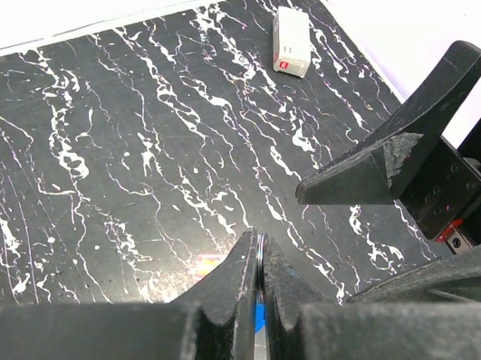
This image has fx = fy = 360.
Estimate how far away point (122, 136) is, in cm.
46.6
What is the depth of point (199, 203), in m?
0.464
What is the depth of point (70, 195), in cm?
41.8
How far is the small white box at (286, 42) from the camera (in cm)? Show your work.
Actual span: about 6.1 cm
Edge pixels: (273, 42), (310, 42)
Apparent span = 310 - 273 = 37 px
Distance from the camera = focal length * actual span / apparent span = 360 * 6.1 / 37 = 59.4 cm
